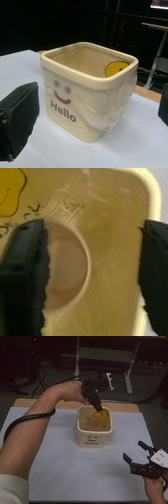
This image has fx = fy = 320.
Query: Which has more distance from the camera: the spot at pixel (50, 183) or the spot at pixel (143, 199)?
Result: spot at pixel (50, 183)
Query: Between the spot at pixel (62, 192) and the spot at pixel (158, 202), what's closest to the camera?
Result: spot at pixel (158, 202)
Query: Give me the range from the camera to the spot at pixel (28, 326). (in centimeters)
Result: 8
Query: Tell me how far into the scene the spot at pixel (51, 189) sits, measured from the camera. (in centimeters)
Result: 29
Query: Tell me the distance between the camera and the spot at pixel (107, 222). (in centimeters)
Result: 32
